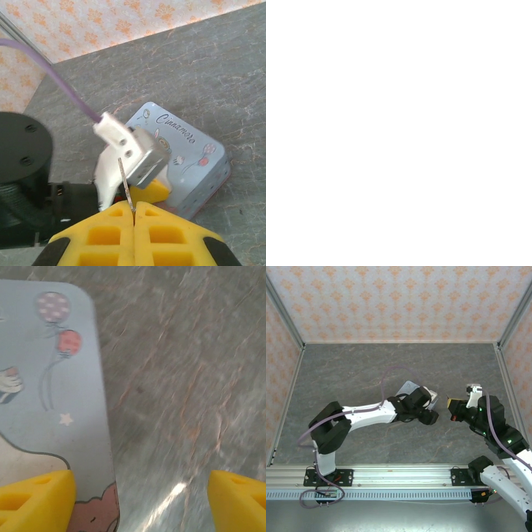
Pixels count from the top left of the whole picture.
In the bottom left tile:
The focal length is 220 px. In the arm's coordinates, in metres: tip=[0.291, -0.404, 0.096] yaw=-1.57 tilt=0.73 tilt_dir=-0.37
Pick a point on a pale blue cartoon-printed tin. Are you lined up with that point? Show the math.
Pale blue cartoon-printed tin: at (29, 377)
Spot straight below the gripper: (109, 466)
Error right in the picture ~ -0.049 m
Error up in the picture ~ 0.045 m
Picture right, in the arm's axes = (cos(yaw), sin(yaw)) = (cos(-1.57), sin(-1.57)) = (0.001, -1.000)
Picture up, in the arm's axes = (-sin(yaw), cos(yaw)) = (1.000, 0.001)
Move = error right * picture right + error up * picture up = -0.049 * (0.001, -1.000) + 0.045 * (1.000, 0.001) = (0.045, 0.049) m
New position = tip + move = (0.291, -0.404) + (0.045, 0.049) = (0.336, -0.355) m
Length of the move = sqrt(0.045**2 + 0.049**2) = 0.067 m
Lined up (within 0.02 m)? 0.067 >= 0.02, so no
